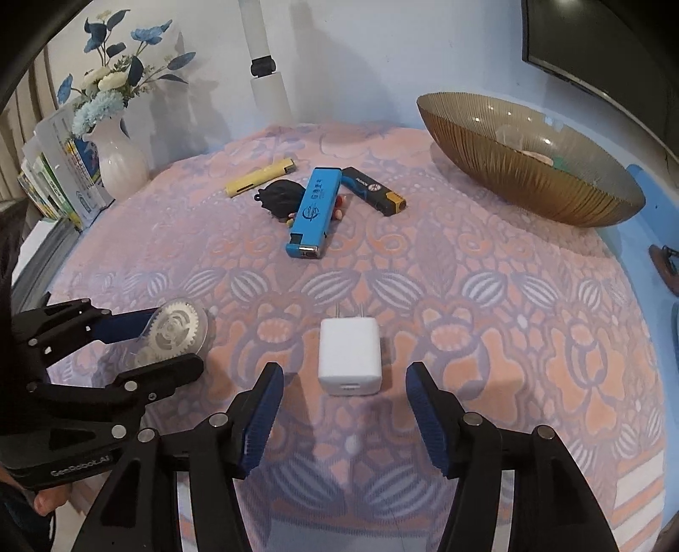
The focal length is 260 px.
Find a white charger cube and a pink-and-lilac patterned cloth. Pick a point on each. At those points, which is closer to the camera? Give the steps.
White charger cube: pixel (350, 357), depth ≈ 10.6 cm
Pink-and-lilac patterned cloth: pixel (517, 307), depth ≈ 13.4 cm
Compare the depths: 10.6 < 13.4
Answer: white charger cube
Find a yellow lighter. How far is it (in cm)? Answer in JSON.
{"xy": [246, 183], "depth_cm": 24.7}
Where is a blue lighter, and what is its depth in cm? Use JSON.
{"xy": [312, 221], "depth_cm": 17.5}
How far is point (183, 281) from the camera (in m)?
0.180
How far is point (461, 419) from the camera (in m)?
0.072
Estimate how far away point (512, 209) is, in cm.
18.8
